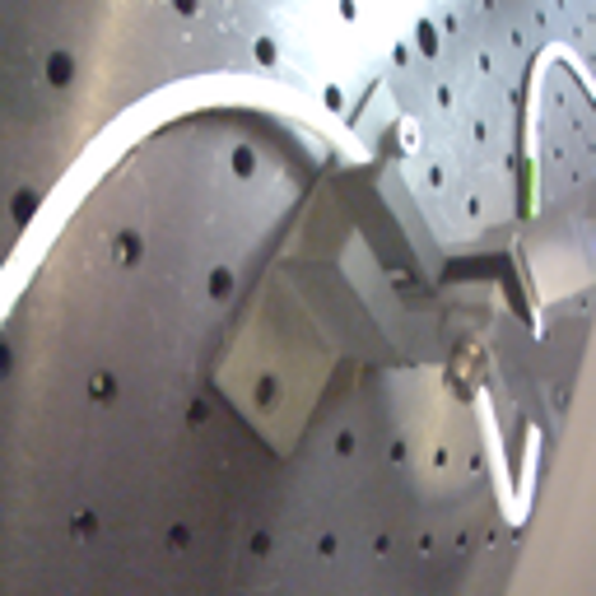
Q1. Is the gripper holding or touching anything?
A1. No gripper fingers can be clearly made out, so I can't tell whether it is holding anything.

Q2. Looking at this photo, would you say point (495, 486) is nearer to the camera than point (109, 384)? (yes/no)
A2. no

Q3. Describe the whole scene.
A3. A metal surface with rows of dark holes fills most of the view, and a grey block-like bracket sits near the middle. A thick white cable curves in from the left towards the bracket, and more white cable can be seen on the right, including a stretch with a green mark. The image is a bit blurry, and a bright reflection shows near the top.

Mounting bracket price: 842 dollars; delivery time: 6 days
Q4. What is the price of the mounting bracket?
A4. 842 dollars

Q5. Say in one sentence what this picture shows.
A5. It shows a grey metal bracket on a metal plate full of holes, with white cables running around it.

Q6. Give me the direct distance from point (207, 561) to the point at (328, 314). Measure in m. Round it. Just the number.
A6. 0.06

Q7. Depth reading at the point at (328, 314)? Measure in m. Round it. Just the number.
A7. 0.12

